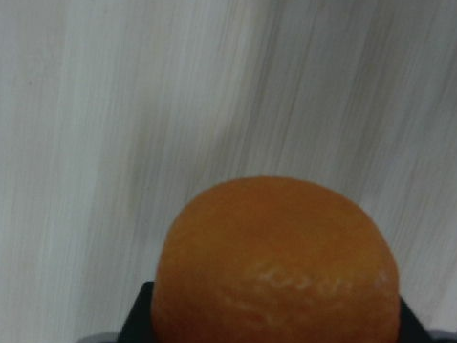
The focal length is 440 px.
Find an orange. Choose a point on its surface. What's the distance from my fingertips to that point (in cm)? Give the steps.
Where the fingertips would meet: at (262, 302), depth ≈ 16.0 cm
Orange: at (277, 274), depth ≈ 12.1 cm
Forward = object depth - fingertip depth = 12.1 - 16.0 = -3.9 cm
Right of the fingertips ≈ 0.1 cm
Down from the fingertips ≈ -2.2 cm
Distance = √(forward² + right² + down²) = √((-3.9)² + 0.1² + (-2.2)²) = 4.5 cm
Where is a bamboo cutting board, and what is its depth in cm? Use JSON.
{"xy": [161, 55], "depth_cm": 18.2}
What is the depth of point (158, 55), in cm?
18.2
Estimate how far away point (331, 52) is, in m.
0.181
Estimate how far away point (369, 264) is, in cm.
12.8
